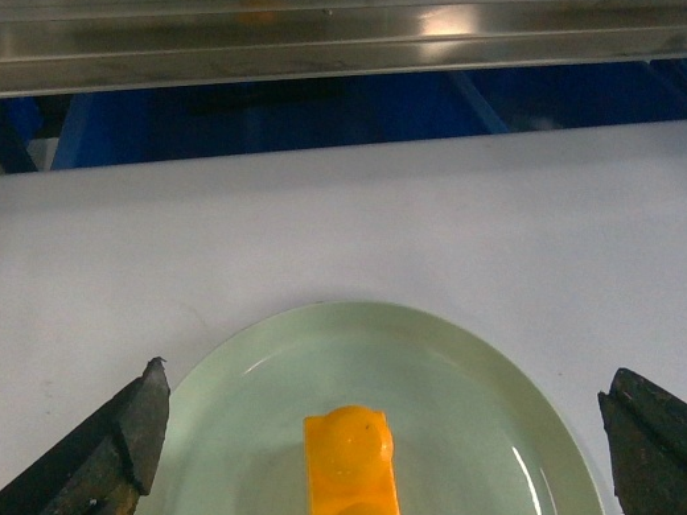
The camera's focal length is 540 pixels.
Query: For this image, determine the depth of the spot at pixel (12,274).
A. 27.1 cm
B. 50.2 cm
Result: A
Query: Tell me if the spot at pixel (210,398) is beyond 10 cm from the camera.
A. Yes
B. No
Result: A
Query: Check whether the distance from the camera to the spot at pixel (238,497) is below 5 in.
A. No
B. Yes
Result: A
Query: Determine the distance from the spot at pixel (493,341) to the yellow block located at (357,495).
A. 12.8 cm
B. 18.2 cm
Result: A
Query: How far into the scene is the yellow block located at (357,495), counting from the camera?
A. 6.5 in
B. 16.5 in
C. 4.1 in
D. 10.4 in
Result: A
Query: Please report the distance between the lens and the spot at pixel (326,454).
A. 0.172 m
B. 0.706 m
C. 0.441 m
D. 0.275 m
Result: A
